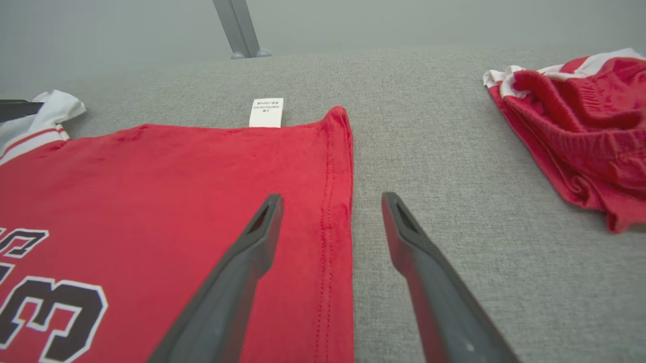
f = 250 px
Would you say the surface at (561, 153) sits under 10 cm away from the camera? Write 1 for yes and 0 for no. 0
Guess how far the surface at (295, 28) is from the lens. Somewhere near 55.6 cm.
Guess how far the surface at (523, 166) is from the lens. Its depth is about 16.9 cm.
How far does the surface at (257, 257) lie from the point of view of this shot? The camera is 7.8 cm from the surface at (257, 257).
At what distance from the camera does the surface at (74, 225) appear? Maybe 17.2 cm.
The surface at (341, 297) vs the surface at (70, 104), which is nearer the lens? The surface at (341, 297) is closest.
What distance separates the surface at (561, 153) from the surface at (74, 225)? Around 33.3 cm.
